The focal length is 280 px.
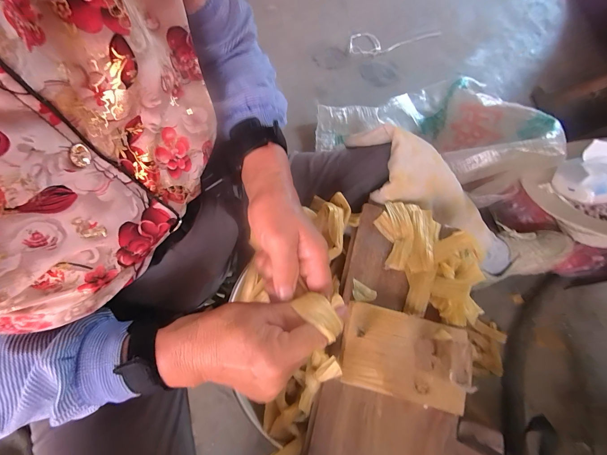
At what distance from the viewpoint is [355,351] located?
317 millimetres

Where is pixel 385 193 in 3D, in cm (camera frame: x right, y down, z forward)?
(11.7, -4.8, 39.4)

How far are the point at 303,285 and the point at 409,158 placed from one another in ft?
0.853

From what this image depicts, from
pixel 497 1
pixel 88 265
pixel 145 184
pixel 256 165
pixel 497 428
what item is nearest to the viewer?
pixel 88 265

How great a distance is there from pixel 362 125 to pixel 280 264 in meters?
0.668

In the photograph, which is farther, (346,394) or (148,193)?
(346,394)

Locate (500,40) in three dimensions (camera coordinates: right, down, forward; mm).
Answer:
(769, -728, 1079)

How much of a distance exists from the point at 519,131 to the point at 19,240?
740mm

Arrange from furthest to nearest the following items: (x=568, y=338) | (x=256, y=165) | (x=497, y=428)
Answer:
(x=568, y=338)
(x=497, y=428)
(x=256, y=165)

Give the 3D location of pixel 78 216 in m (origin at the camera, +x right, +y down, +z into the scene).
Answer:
(-0.145, -0.007, 0.179)

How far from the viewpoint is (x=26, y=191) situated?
0.151 metres

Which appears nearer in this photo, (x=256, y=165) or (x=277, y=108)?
(x=256, y=165)

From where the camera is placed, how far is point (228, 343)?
0.212 meters

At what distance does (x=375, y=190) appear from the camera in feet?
1.328

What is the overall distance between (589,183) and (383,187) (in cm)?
52.8

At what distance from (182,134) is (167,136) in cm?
1.3

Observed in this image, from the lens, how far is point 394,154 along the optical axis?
394 millimetres

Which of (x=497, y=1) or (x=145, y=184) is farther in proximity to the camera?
(x=497, y=1)

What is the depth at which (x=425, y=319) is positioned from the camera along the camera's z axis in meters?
0.339

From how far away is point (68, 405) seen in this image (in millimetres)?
204

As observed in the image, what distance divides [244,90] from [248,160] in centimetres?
7.2

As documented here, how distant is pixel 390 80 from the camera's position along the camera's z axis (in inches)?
36.03

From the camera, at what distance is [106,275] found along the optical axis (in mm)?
193
